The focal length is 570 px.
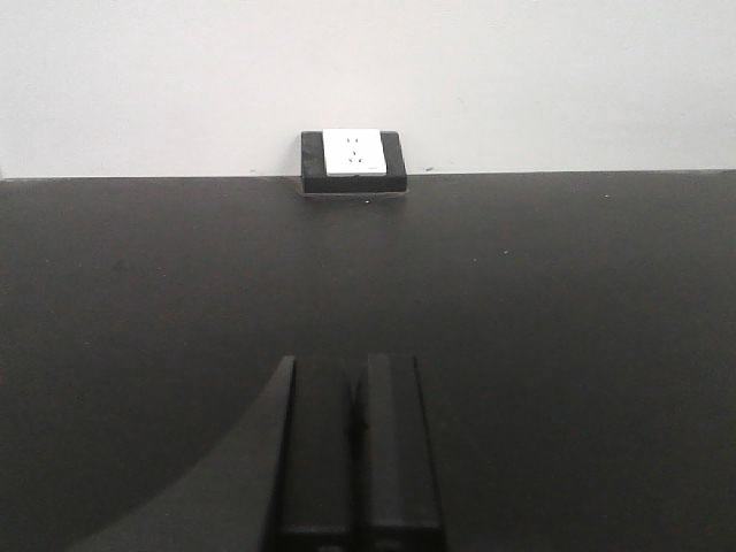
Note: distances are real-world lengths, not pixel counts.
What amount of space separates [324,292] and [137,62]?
46.3cm

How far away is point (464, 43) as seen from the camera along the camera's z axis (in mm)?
817

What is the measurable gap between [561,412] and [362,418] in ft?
1.07

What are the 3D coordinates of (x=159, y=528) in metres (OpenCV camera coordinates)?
(-0.023, 0.034, 0.069)

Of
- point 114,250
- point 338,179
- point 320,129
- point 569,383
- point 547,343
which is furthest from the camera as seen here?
point 320,129

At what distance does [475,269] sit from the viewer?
58.2 cm

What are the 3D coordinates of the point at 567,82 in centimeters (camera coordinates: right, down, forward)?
(32.1, -25.2, 86.2)

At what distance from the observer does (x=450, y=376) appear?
415 mm

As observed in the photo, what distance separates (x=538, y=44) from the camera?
0.83 metres

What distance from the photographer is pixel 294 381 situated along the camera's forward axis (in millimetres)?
110

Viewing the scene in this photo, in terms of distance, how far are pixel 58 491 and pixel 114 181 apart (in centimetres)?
57.7

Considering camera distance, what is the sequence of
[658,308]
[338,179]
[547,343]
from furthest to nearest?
[338,179] > [658,308] > [547,343]

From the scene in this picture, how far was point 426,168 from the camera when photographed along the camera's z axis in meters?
0.89

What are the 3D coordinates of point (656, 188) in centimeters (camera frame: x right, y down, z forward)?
(45.3, -9.2, 86.0)

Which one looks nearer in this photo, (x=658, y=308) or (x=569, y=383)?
(x=569, y=383)

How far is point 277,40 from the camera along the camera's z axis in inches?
30.85

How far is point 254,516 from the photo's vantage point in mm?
72

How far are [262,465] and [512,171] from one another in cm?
88.6

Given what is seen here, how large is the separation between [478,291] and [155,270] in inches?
12.30

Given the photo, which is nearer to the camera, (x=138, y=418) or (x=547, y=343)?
(x=138, y=418)

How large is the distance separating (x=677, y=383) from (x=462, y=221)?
332 mm

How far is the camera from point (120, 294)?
511 millimetres

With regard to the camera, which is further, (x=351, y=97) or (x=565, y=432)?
(x=351, y=97)
